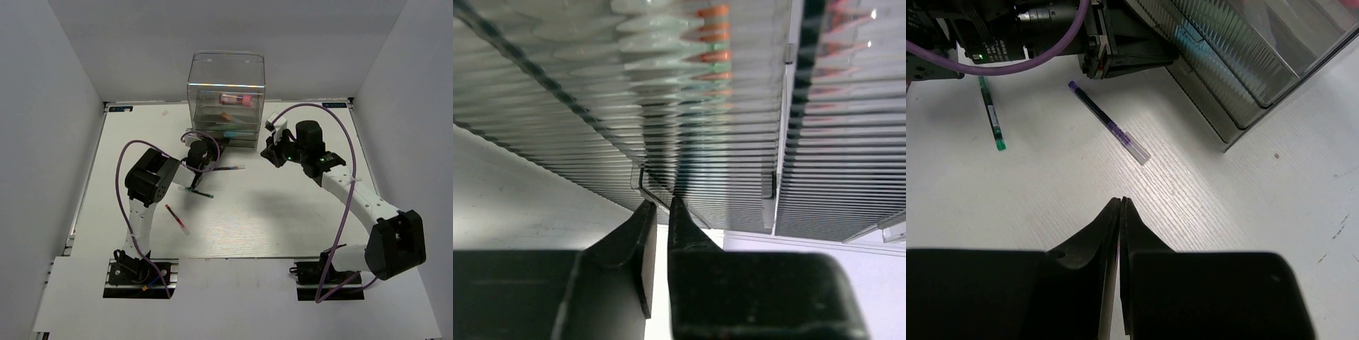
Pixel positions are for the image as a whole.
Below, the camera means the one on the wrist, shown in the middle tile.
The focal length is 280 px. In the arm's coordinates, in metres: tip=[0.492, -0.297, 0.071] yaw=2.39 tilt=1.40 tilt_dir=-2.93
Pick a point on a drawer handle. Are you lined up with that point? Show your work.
Drawer handle: at (649, 193)
Going straight down, the gripper lands at: (664, 203)
Offset right in the picture ≈ -0.022 m
Offset up in the picture ≈ 0.006 m
Picture right, in the arm's axes = (cos(yaw), sin(yaw)) = (cos(2.39), sin(2.39)) = (-0.731, 0.683)
Picture up, in the arm's axes = (-sin(yaw), cos(yaw)) = (-0.683, -0.731)
Move = offset right × picture right + offset up × picture up = -0.022 × (-0.731, 0.683) + 0.006 × (-0.683, -0.731) = (0.012, -0.019) m
Goal = tip + move = (0.492, -0.297) + (0.012, -0.019) = (0.504, -0.316) m
Distance to move = √(0.012² + (-0.019)²) = 0.022 m
Lined up (within 0.02 m)? 0.022 ≥ 0.02, so no
